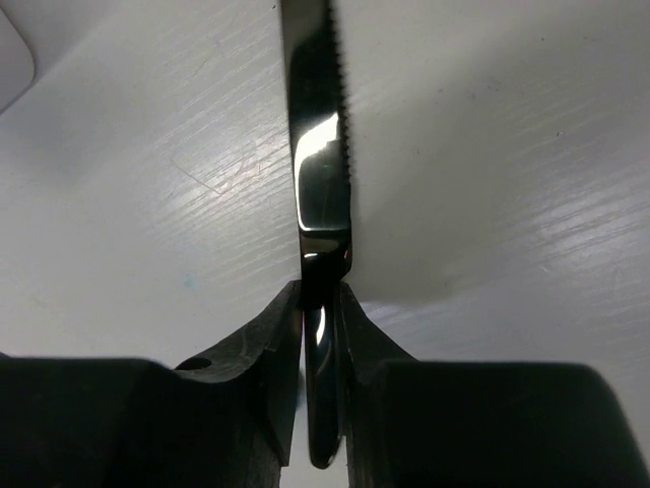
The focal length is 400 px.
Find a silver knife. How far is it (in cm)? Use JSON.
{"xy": [312, 61], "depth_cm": 12.1}
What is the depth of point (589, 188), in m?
0.121
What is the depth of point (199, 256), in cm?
15.6
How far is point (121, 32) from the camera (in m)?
0.129
